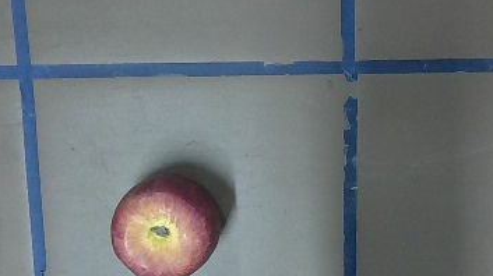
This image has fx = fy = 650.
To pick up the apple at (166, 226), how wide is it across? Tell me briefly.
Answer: 3.0 inches wide.
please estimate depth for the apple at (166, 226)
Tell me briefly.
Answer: The depth is 17.1 inches.
